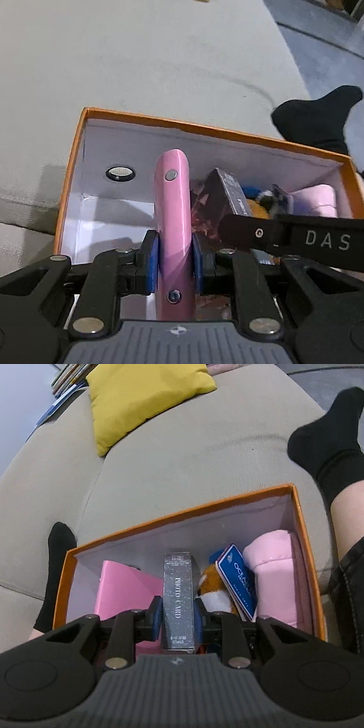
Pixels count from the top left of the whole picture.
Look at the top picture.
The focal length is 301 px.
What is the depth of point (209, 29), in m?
0.488
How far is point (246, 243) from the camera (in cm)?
15.6
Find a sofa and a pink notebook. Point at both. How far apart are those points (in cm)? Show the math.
Sofa: at (115, 58), depth ≈ 38.2 cm
Pink notebook: at (173, 219), depth ≈ 13.4 cm
Gap across the image ≈ 19.1 cm
Depth gap = 38.2 - 13.4 = 24.8 cm
Total distance = √(gap across the image² + depth gap²) = √(19.1² + 24.8²) = 31.3 cm
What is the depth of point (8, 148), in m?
0.274
